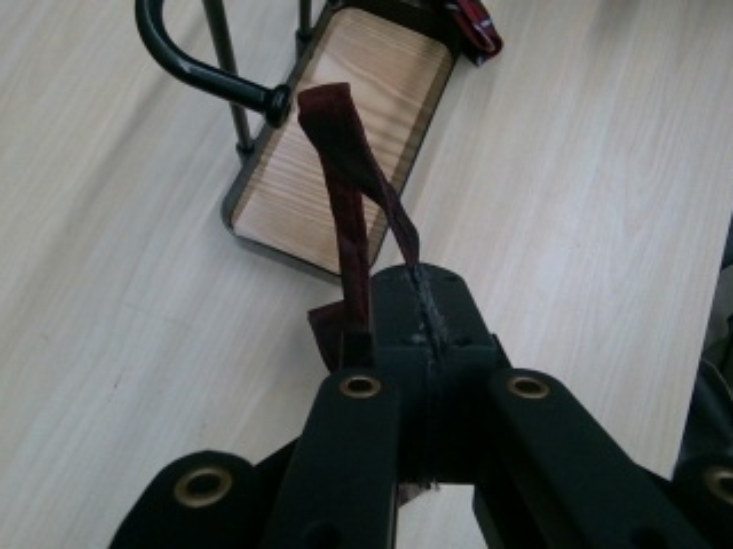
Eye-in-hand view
estimated depth of point <509, 241>	34.2 centimetres.
est. distance point <360, 74> to point <175, 67>	22.7 centimetres.
measured distance point <509, 241> to point <136, 268>	24.7 centimetres.
deeper of point <136, 268> and point <175, 67>	Point <136, 268>.
point <679, 124> depth (from camera)	37.7 centimetres.
Euclidean distance point <679, 124> to point <477, 28>	17.6 centimetres.
